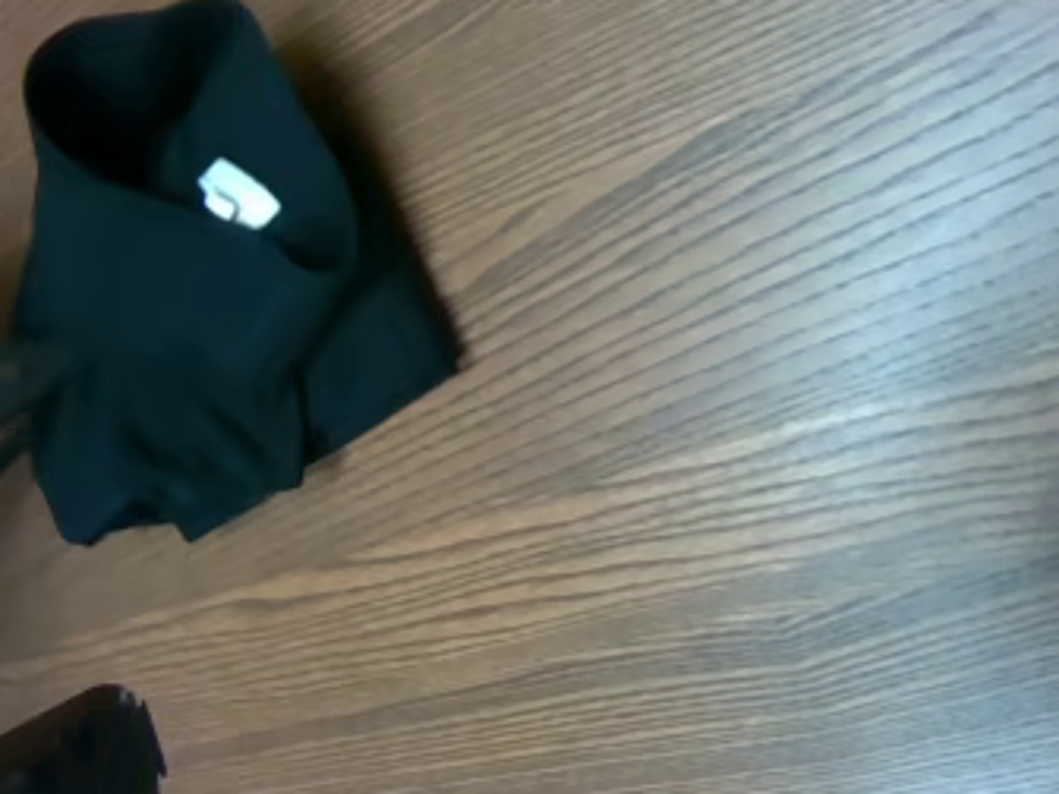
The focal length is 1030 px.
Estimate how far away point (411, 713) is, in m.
0.48
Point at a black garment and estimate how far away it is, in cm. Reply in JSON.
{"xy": [253, 338], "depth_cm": 43.3}
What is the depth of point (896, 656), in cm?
39.4
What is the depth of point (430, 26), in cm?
44.4
